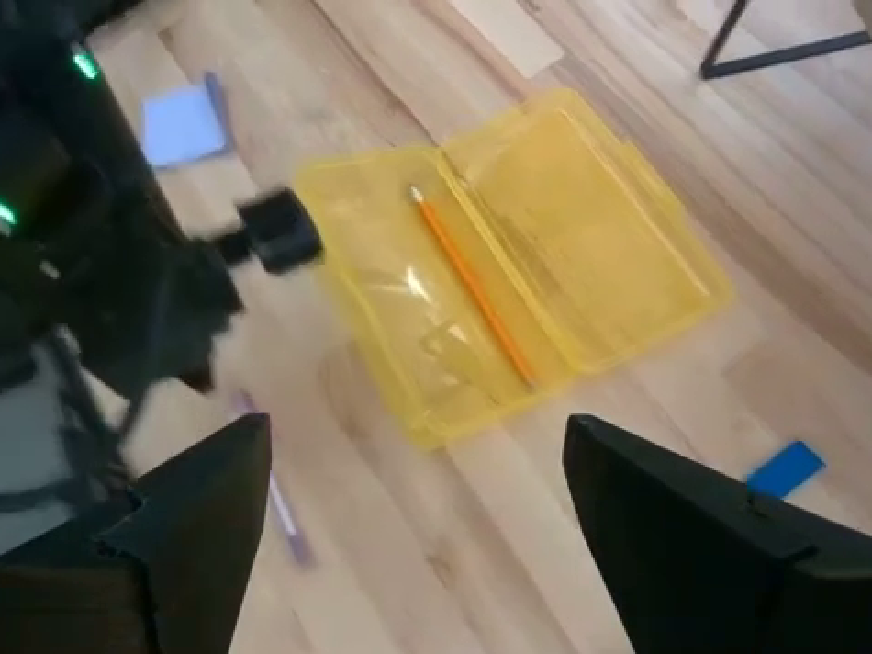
(1) Toward the small blue eraser at (786,471): must the orange pencil at (472,283) shift left or right in the frame?
Solution: right
(2) Down or up: in the picture, where is the orange pencil at (472,283) compared with the small blue eraser at (786,471)?
Solution: up
